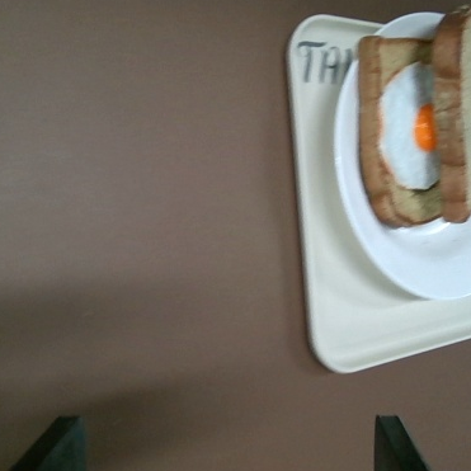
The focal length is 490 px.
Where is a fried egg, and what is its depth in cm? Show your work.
Pixel: (408, 140)
Opposite edges: (403, 68), (412, 189)
Apparent size = sqrt((412 - 403)^2 + (189 - 68)^2) = 121 px
Actual size ≈ 8.6 cm
Distance = focal length * actual size / apparent size = 490 * 8.6 / 121 = 34.8 cm
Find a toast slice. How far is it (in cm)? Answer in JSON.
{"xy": [465, 43], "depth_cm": 32.1}
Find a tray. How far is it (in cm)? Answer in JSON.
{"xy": [366, 323], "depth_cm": 38.7}
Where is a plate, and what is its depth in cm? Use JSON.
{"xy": [442, 260], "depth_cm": 42.2}
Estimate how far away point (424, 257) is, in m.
0.412
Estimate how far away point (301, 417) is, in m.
0.357
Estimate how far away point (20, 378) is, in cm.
26.8
